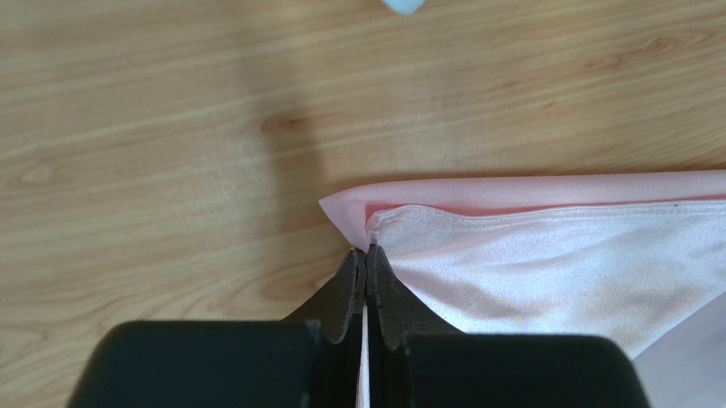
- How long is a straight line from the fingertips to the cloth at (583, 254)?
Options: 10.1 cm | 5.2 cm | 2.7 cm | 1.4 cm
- 10.1 cm
